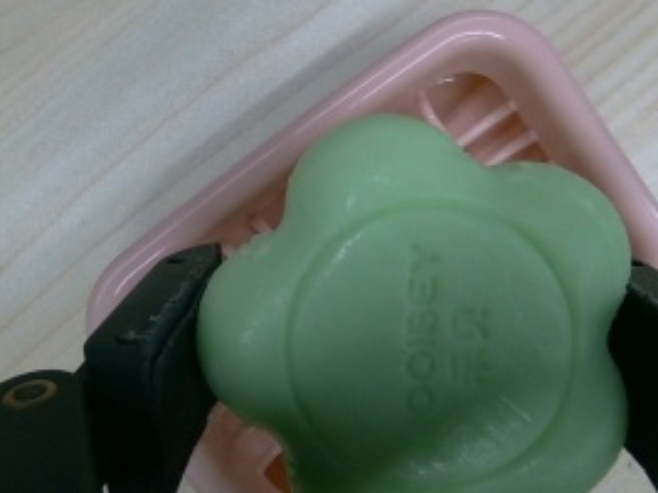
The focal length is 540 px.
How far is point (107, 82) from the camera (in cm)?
14.3
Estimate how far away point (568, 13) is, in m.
0.146
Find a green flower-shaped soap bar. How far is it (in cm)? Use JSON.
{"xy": [405, 321], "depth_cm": 7.1}
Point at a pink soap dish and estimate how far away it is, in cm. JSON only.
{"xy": [479, 80], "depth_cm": 13.2}
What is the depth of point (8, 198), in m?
0.145
